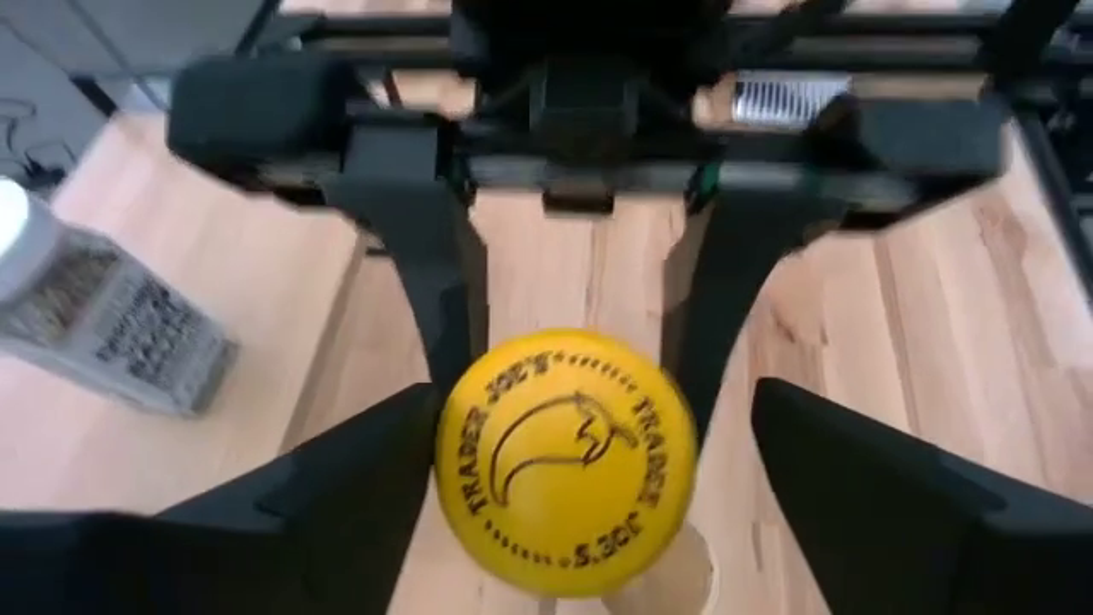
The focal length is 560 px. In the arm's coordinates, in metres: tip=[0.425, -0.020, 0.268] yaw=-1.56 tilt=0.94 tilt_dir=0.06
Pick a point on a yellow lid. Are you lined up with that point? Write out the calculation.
Yellow lid: at (564, 462)
Where the gripper would land if lowered straight down: (602, 409)
Offset right in the picture ≈ -0.007 m
Offset up in the picture ≈ -0.012 m
Picture right, in the arm's axes = (cos(yaw), sin(yaw)) = (cos(-1.56), sin(-1.56)) = (0.011, -1.000)
Picture up, in the arm's axes = (-sin(yaw), cos(yaw)) = (1.000, 0.011)
Move = offset right * picture right + offset up * picture up = -0.007 * (0.011, -1.000) + (-0.012) * (1.000, 0.011) = (-0.012, 0.007) m
Target = tip + move = (0.425, -0.020) + (-0.012, 0.007) = (0.413, -0.013) m
Length of the move = sqrt((-0.012)^2 + 0.007^2) = 0.014 m
Lined up (within 0.02 m)? 0.014 < 0.02, so yes
